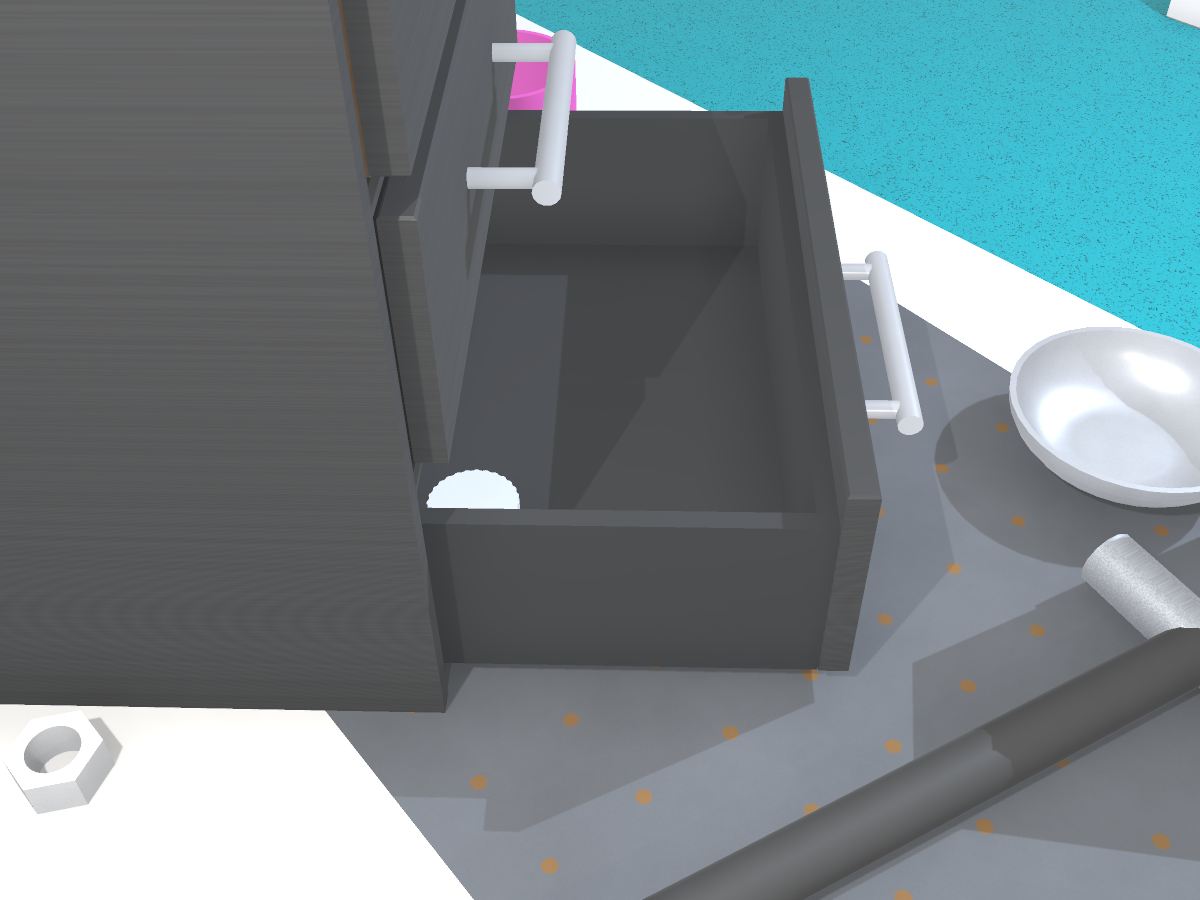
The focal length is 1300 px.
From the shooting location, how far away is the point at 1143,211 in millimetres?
2000

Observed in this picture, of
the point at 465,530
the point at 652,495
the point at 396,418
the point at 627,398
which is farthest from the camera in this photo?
the point at 627,398

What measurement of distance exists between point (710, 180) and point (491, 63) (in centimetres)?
18.4

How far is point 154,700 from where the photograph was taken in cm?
52.1

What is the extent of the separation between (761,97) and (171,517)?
6.514ft

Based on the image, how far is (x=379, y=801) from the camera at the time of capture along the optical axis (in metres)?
0.492

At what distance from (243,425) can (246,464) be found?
18mm

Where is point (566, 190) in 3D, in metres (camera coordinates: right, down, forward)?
(-0.018, -0.142, 0.709)

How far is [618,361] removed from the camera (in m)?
0.658

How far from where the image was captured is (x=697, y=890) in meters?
0.437

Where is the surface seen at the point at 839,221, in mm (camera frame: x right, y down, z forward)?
(142, -136, 770)

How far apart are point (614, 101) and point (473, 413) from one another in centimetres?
33.7

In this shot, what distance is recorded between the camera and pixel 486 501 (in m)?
0.544

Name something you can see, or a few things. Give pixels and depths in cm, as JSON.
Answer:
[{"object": "bowl", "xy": [1113, 413], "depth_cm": 63.8}]

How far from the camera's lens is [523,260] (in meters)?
0.723

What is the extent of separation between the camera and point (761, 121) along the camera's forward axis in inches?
26.61

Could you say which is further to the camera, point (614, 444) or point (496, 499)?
point (614, 444)
